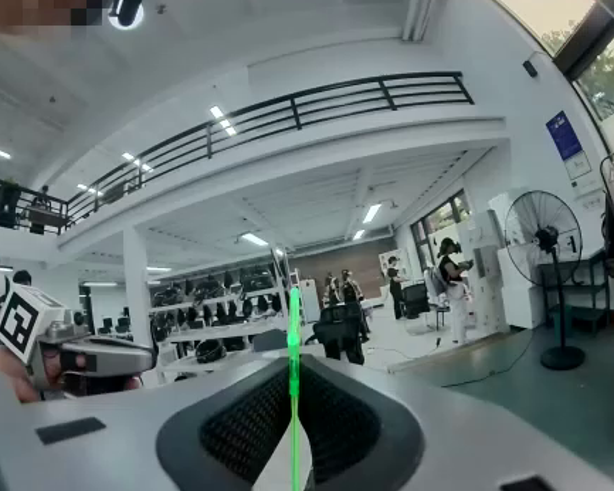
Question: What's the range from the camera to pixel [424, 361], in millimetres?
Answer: ~2303 millimetres

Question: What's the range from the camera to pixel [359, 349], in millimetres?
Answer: ~2181 millimetres

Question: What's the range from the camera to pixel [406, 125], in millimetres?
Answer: ~2244 millimetres

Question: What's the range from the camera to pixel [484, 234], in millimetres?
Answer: ~2639 millimetres

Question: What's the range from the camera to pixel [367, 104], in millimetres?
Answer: ~2568 millimetres

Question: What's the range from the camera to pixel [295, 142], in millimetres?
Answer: ~2267 millimetres

